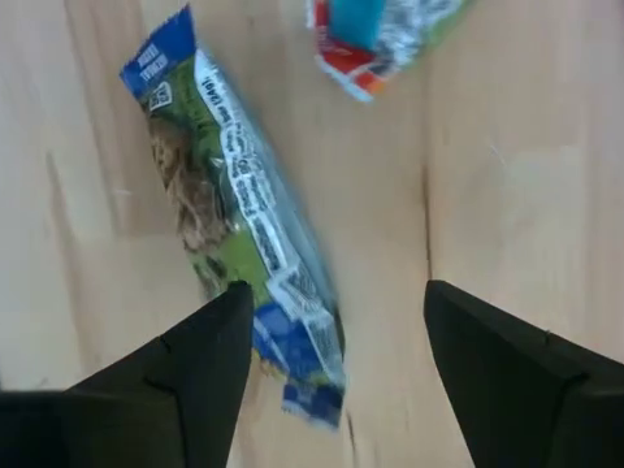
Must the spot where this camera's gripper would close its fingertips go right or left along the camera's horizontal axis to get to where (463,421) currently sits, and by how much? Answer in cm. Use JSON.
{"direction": "right", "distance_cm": 2.1}

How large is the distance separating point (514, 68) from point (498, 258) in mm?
62

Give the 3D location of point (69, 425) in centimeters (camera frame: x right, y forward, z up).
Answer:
(-2.2, 3.8, -1.7)

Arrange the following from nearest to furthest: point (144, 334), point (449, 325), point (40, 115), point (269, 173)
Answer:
1. point (449, 325)
2. point (269, 173)
3. point (40, 115)
4. point (144, 334)

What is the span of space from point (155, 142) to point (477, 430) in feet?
0.38

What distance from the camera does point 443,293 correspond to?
96mm

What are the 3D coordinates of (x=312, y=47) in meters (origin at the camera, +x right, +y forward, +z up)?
(0.000, 0.135, 0.060)

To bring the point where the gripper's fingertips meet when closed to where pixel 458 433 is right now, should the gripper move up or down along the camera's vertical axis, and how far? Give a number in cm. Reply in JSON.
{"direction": "down", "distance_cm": 6.2}

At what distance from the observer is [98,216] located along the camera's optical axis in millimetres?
158

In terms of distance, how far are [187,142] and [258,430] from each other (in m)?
0.12

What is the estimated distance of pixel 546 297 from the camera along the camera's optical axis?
0.490 ft

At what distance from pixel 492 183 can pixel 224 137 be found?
88 mm

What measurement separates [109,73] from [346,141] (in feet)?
0.28

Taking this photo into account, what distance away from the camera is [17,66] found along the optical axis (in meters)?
0.14

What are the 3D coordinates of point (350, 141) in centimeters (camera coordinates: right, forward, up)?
(1.3, 14.2, 3.1)

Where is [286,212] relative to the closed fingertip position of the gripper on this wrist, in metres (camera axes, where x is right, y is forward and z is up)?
(-0.018, 0.022, 0.025)

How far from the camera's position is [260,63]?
0.14 m

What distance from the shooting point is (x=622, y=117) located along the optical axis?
13.1 centimetres

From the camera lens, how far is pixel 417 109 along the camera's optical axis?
0.449ft

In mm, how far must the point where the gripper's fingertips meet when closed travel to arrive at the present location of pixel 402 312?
54

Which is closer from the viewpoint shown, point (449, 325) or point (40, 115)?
point (449, 325)

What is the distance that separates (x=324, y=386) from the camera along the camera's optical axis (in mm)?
140

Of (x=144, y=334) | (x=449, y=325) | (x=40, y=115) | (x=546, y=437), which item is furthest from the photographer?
(x=144, y=334)

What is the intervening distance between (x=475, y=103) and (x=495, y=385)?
9.3 centimetres

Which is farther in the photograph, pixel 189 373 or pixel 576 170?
pixel 576 170

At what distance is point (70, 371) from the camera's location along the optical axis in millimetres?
180
